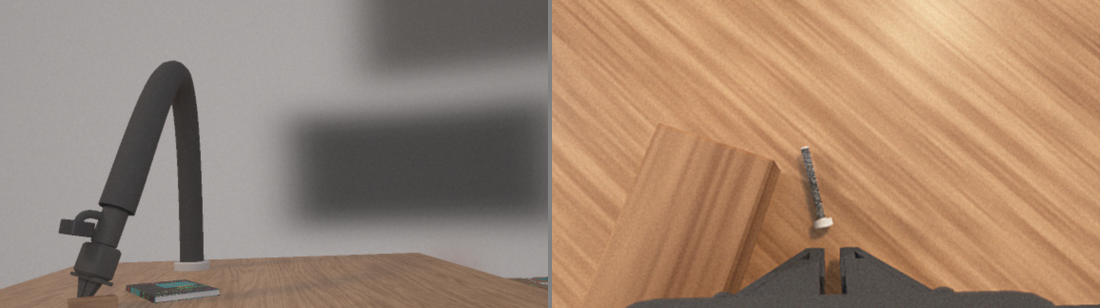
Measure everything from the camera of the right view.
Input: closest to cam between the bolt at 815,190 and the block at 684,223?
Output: The block.
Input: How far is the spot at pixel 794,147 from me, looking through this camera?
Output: 114 millimetres.
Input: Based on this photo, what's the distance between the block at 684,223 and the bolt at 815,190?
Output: 39 millimetres.
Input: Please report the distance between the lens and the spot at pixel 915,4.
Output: 125 millimetres.
